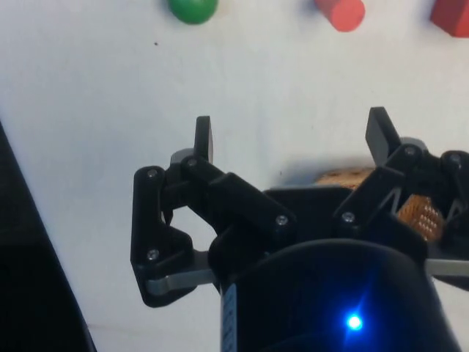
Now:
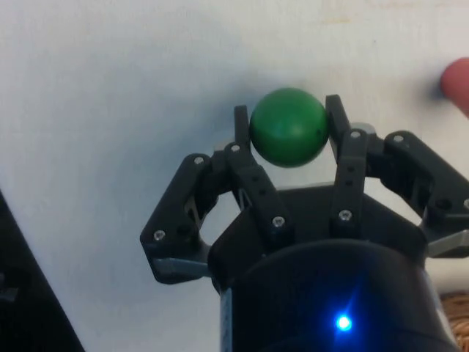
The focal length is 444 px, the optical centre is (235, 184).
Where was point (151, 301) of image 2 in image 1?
[102, 174]
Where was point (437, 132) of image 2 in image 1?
[313, 36]
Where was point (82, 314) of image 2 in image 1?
[44, 186]
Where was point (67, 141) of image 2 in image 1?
[41, 28]
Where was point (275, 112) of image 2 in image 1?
out of view
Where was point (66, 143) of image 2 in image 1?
[39, 29]
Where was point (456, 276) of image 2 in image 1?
[331, 155]
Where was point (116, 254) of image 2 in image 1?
[75, 131]
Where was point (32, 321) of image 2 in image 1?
out of view
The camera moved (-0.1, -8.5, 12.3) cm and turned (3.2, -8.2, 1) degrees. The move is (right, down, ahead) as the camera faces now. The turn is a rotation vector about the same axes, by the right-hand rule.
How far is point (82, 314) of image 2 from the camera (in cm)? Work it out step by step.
Same point in image 1: (44, 186)
Lens distortion: small
Without the rotation = (44, 186) rotated by (-3.2, 8.2, -1) degrees = (115, 213)
Shift in y = 213 - 314 = -101 px
Pixels from centre = 213 - 184 = 29 px
Depth = (focal length · move down - pixels from centre · move ahead) / shift = (444 · (-8.5) - 29 · 12.3) / (-101) = (-3774 - 356.7) / (-101) = -4130.7 / (-101) = 40.9 cm
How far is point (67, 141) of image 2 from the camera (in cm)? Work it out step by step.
Same point in image 1: (41, 28)
Lens distortion: small
Without the rotation = (41, 28) rotated by (-3.2, 8.2, -1) degrees = (113, 65)
Shift in y = 65 - 141 = -76 px
Pixels from centre = 65 - 184 = -119 px
Depth = (focal length · move down - pixels from centre · move ahead) / shift = (444 · (-8.5) - (-119) · 12.3) / (-76) = (-3774 - (-1463.7)) / (-76) = -2310.3 / (-76) = 30.4 cm
